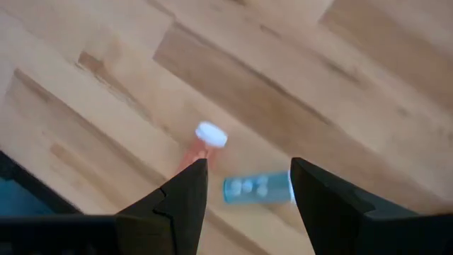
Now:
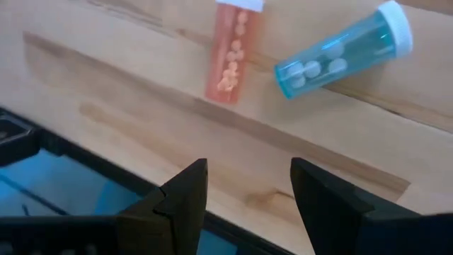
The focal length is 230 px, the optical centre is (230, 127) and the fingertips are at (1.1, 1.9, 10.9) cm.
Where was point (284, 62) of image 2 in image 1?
[231, 178]
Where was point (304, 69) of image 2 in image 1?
[242, 185]
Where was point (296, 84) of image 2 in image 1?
[235, 194]
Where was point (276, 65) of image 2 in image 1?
[226, 177]
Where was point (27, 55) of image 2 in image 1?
[12, 87]
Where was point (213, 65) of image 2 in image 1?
[183, 160]
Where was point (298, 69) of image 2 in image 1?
[238, 184]
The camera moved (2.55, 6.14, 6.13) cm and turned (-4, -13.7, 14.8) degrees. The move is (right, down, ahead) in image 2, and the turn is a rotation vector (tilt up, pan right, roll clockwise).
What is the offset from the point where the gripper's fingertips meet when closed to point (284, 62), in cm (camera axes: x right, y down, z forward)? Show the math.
In image 1: (231, 178)
Lens distortion: small
Without the rotation = (231, 178) rotated by (4, 13.7, -14.8) degrees = (298, 154)
Parallax in y = 154 - 62 = 92 px
Pixels from centre = 154 - 127 = 27 px
Depth = (focal length * move down - pixels from centre * move ahead) / parallax = (230 * 6.14 - 27 * 6.13) / 92 = (1412.2 - 165.51) / 92 = 1246.69 / 92 = 13.6 cm
Right of the camera = (x - centre x) * depth / focal length = (284 - 230) * 13.6 / 230 = 3.2 cm
Down from the camera = (y - centre y) * depth / focal length = (62 - 127) * 13.6 / 230 = -3.8 cm
Offset = (right, down, depth) - fingertips = (3.2, -3.8, 13.6) - (1.1, 1.9, 10.9) = (2.1, -5.7, 2.7) cm
Would the fingertips close on that exact spot? no
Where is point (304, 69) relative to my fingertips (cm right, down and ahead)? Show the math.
In image 1: (242, 185)
Lens distortion: small
Without the rotation = (242, 185) rotated by (4, 13.7, -14.8) degrees = (311, 158)
Parallax in y = 158 - 69 = 89 px
Pixels from centre = 158 - 127 = 31 px
Depth = (focal length * move down - pixels from centre * move ahead) / parallax = (230 * 6.14 - 31 * 6.13) / 89 = (1412.2 - 190.03) / 89 = 1222.17 / 89 = 13.7 cm
Right of the camera = (x - centre x) * depth / focal length = (304 - 230) * 13.7 / 230 = 4.4 cm
Down from the camera = (y - centre y) * depth / focal length = (69 - 127) * 13.7 / 230 = -3.5 cm
Offset = (right, down, depth) - fingertips = (4.4, -3.5, 13.7) - (1.1, 1.9, 10.9) = (3.3, -5.4, 2.8) cm
Would the fingertips close on that exact spot? no
